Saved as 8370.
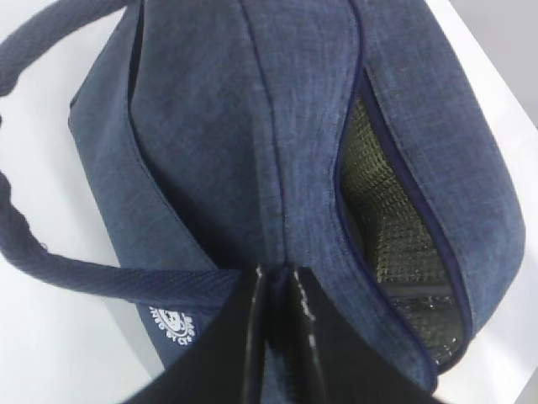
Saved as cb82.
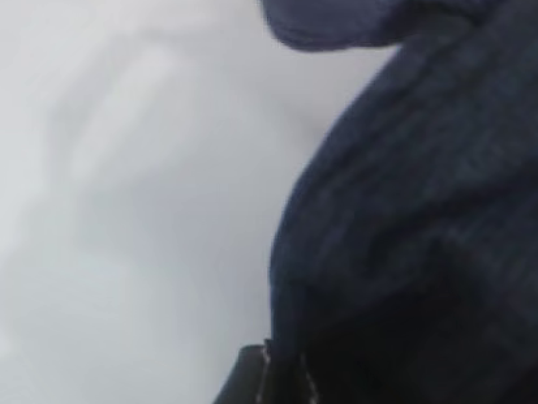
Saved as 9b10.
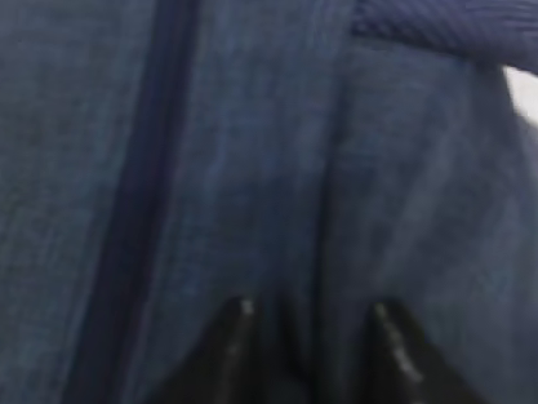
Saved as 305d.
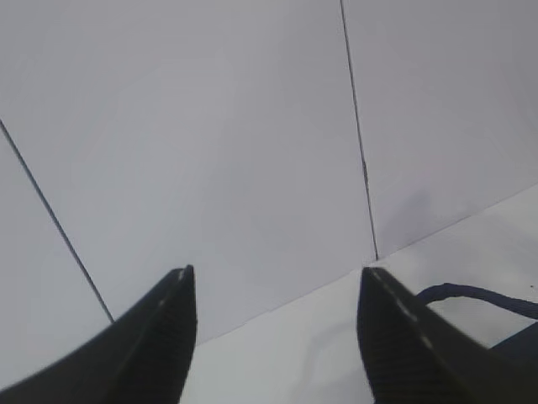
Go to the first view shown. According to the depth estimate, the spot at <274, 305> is 10.6 cm from the camera.
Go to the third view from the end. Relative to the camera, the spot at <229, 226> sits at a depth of 24.4 cm.
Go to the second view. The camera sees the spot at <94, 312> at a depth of 22.8 cm.
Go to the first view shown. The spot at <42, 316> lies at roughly 21.9 cm from the camera.
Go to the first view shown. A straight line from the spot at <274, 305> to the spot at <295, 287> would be 0.9 cm long.
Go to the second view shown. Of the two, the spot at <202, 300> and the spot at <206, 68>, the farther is the spot at <206, 68>.
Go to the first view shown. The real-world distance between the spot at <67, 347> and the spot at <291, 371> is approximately 16.8 cm.
